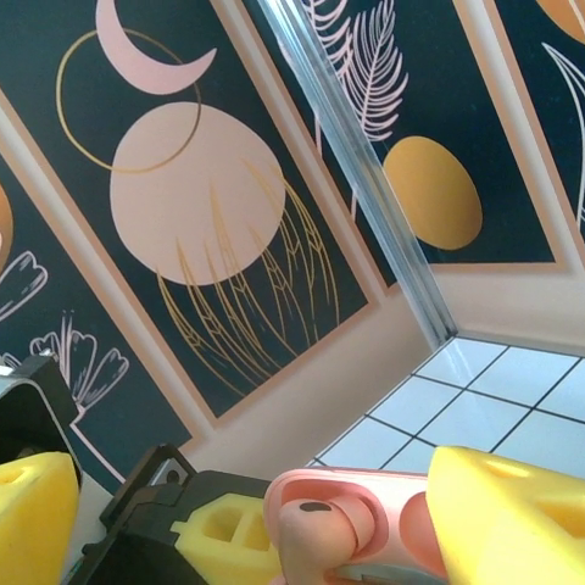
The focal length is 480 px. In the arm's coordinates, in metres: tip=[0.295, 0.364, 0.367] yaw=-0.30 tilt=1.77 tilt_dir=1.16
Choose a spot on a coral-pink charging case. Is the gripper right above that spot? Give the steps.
Coral-pink charging case: pixel (404, 541)
Going straight down, the gripper lands at: (318, 578)
Error right in the image ≈ 0.019 m
Error up in the image ≈ -0.001 m
Image right, in the arm's axes = (cos(yaw), sin(yaw)) = (cos(-0.30), sin(-0.30)) = (0.955, -0.296)
Image up, in the arm's axes = (-sin(yaw), cos(yaw)) = (0.296, 0.955)
Move = error right × image right + error up × image up = 0.019 × (0.955, -0.296) + (-0.001) × (0.296, 0.955) = (0.018, -0.007) m
Goal = tip + move = (0.295, 0.364) + (0.018, -0.007) = (0.313, 0.357) m
Length of the move = √(0.018² + (-0.007)²) = 0.019 m
Lined up (within 0.02 m)? 0.019 < 0.02, so yes
